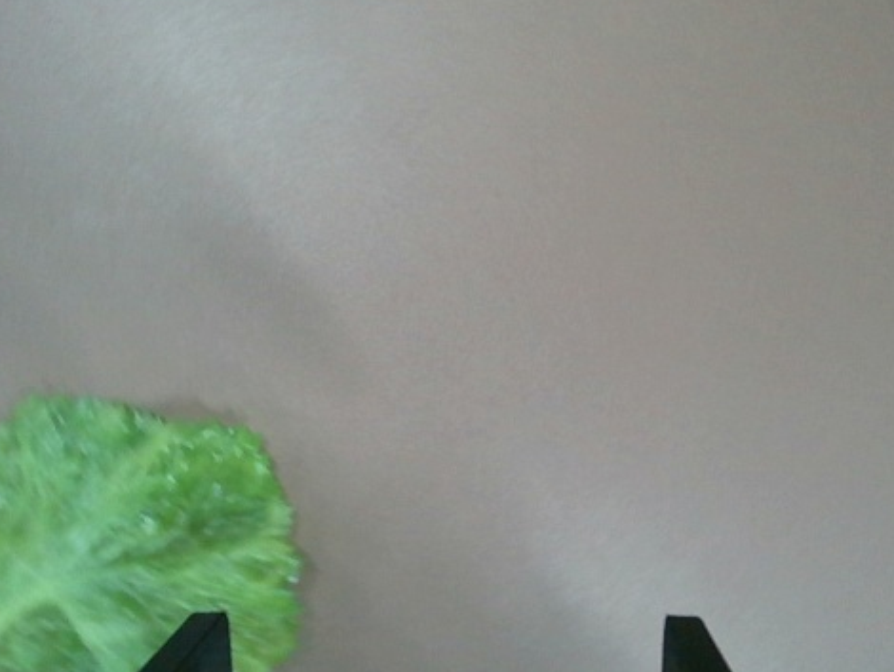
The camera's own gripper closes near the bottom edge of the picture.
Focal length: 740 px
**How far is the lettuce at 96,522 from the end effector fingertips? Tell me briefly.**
Close to 14.9 centimeters.

